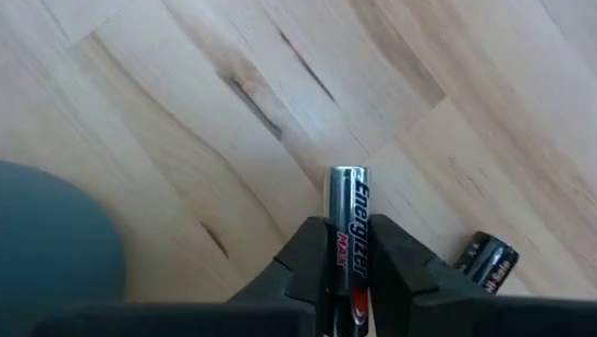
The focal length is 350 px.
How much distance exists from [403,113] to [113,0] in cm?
9.7

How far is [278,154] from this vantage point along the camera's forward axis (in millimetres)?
109

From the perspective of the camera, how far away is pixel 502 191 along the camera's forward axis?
110 mm

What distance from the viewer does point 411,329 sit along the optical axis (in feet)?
0.20

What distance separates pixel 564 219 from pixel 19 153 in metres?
0.17

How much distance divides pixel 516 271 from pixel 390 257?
6.2 centimetres

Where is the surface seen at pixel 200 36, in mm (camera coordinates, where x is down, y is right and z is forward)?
(-41, -30, 110)

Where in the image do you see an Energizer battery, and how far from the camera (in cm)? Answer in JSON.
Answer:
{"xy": [346, 244], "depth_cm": 9.3}

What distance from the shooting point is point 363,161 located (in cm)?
11.0

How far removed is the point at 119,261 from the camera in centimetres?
10.3

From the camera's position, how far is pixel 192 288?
108 mm

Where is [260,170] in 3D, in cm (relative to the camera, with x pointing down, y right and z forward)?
(0.1, -1.2, 10.9)

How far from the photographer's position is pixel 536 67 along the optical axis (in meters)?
0.11

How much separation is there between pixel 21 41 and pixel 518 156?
0.523ft

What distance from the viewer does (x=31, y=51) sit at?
0.358ft
